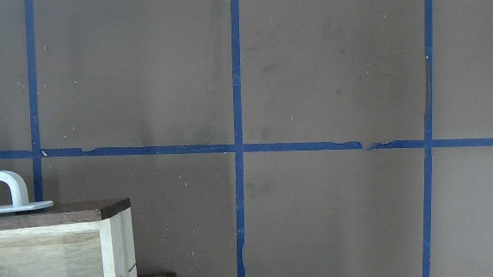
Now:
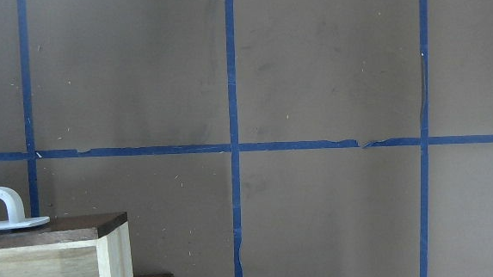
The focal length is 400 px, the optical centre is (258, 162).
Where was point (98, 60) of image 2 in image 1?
[104, 60]
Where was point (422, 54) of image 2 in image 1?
[426, 57]
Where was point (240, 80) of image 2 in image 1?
[245, 81]
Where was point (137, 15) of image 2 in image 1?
[143, 15]
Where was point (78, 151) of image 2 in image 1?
[83, 150]
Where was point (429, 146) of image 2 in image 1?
[433, 149]
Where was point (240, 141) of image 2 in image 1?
[244, 142]
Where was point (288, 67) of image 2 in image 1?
[293, 68]
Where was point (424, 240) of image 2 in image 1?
[427, 242]
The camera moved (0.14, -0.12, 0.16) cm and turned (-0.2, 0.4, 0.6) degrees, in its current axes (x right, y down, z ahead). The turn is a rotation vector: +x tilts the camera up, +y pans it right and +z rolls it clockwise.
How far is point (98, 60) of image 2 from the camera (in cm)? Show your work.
Same point in image 1: (104, 60)
Lens distortion: small
Corrected for the turn = (104, 60) rotated by (0.2, -0.4, -0.6) degrees = (100, 60)
Disparity in x = 100 - 98 = 2 px, too small to triangulate
Depth by eye ≈ 47.3 cm
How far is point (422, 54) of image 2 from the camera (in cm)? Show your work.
Same point in image 1: (426, 57)
Lens distortion: small
Corrected for the turn = (426, 57) rotated by (0.2, -0.4, -0.6) degrees = (422, 54)
Disparity in x = 422 - 422 = 0 px, too small to triangulate
Depth by eye ≈ 49.3 cm
